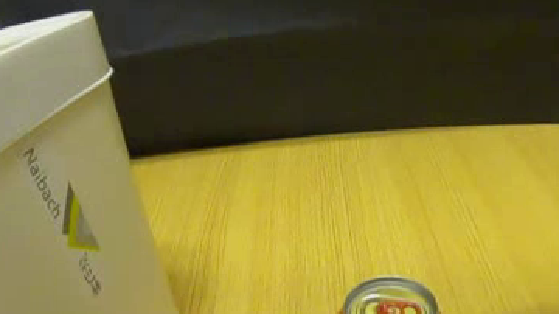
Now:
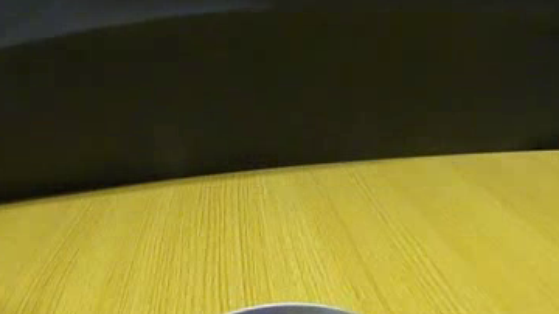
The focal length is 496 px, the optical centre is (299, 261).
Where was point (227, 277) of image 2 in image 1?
[337, 226]
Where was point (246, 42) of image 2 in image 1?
[349, 45]
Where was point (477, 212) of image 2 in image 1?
[514, 184]
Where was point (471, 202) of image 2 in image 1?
[511, 175]
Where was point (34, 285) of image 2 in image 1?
[204, 229]
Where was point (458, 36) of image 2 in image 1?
[516, 38]
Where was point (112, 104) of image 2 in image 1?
[245, 89]
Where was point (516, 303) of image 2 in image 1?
[521, 259]
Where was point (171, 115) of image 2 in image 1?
[291, 97]
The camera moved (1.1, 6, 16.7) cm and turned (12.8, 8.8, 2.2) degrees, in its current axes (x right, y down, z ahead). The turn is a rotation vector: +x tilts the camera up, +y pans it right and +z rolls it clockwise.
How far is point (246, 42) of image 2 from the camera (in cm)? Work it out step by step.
In image 1: (349, 45)
Lens distortion: too large to triangulate
Depth ≈ 39.0 cm
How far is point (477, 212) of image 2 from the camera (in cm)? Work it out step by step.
In image 1: (514, 184)
Lens distortion: too large to triangulate
Depth ≈ 38.3 cm
